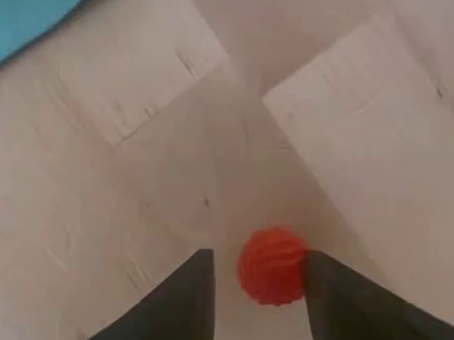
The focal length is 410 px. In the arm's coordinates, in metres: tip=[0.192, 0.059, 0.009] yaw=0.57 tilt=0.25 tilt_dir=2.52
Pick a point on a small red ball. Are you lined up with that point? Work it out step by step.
Small red ball: pixel (272, 265)
Where the gripper would land: (269, 265)
Gap right in the picture ~ 0.001 m
Gap up in the picture ~ -0.001 m
Picture right, in the arm's axes = (cos(yaw), sin(yaw)) = (cos(0.57), sin(0.57)) = (0.842, 0.540)
Picture up, in the arm's axes = (-sin(yaw), cos(yaw)) = (-0.540, 0.842)
Move = gap right * picture right + gap up * picture up = 0.001 * (0.842, 0.540) + (-0.001) * (-0.540, 0.842) = (0.001, 0.000) m
New position = tip + move = (0.192, 0.059) + (0.001, 0.000) = (0.193, 0.059) m
Distance to move = sqrt(0.001**2 + 0.000**2) = 0.001 m
Lined up (within 0.02 m)? 0.001 < 0.02, so yes
